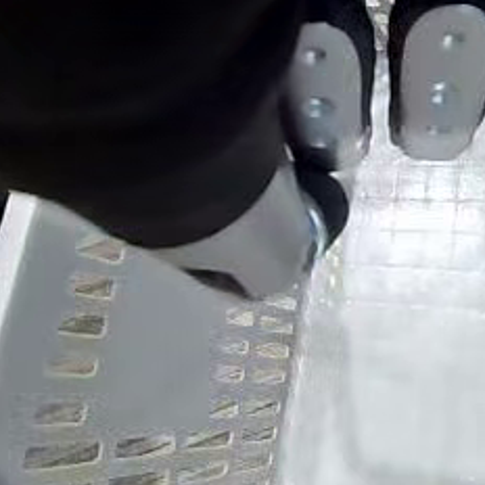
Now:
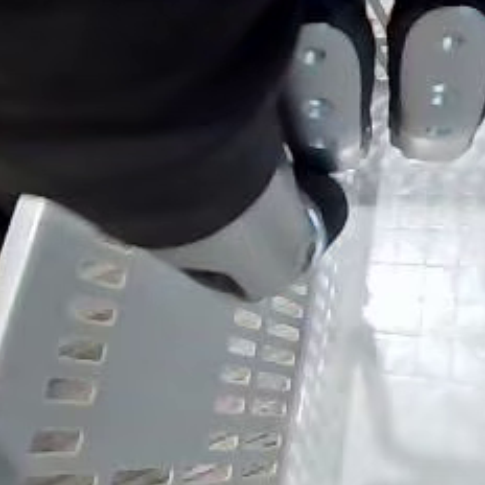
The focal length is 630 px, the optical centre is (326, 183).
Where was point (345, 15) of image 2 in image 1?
on the gripper
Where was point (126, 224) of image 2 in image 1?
on the gripper
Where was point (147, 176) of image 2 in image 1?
on the gripper
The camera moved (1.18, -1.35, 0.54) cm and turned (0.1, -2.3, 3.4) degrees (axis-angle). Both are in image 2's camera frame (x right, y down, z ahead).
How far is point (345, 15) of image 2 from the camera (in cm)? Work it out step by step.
Match in image 1: it moves with the camera, so can't triangulate
Depth by eye ~ 8.3 cm
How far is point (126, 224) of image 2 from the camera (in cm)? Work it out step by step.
Match in image 1: it moves with the camera, so can't triangulate
Depth by eye ~ 8.3 cm
